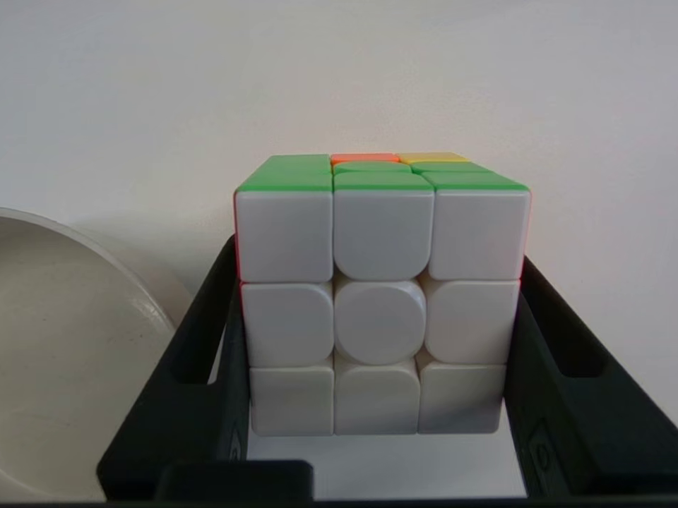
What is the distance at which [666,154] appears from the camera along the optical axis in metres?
0.19

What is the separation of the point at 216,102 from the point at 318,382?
12.4 cm

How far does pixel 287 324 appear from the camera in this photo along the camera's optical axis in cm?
10.0

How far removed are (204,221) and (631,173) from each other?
174 mm

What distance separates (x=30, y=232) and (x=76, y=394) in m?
0.06

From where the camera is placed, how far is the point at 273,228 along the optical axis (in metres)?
0.09

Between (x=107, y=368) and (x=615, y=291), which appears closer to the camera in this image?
(x=107, y=368)

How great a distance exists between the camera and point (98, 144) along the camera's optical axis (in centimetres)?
17.7

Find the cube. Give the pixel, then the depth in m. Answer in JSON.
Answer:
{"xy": [376, 310], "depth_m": 0.099}

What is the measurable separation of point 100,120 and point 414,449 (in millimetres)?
179

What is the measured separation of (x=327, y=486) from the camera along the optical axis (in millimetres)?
176

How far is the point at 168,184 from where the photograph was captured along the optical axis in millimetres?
178

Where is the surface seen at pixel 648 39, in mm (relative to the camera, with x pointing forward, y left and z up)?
(189, -128, 89)

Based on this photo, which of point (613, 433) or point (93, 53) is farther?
point (93, 53)

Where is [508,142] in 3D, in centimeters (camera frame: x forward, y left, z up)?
(18.5, -6.8, 4.5)

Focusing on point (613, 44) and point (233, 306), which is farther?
point (613, 44)

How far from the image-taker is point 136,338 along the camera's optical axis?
16.3cm

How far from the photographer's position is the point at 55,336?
0.16 meters
